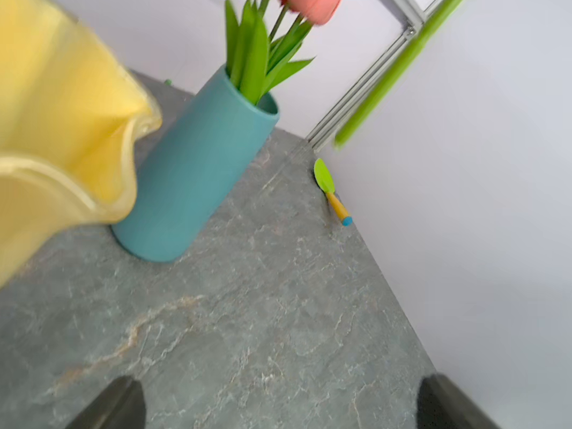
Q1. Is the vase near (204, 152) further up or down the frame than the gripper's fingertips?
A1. The vase near (204, 152) is further up in the frame.

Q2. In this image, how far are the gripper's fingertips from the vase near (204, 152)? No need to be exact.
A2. The fingertips are 27 centimeters from the vase near (204, 152).

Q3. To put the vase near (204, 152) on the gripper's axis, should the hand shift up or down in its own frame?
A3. In the gripper's own frame, the vertical direction toward the vase near (204, 152) is down.

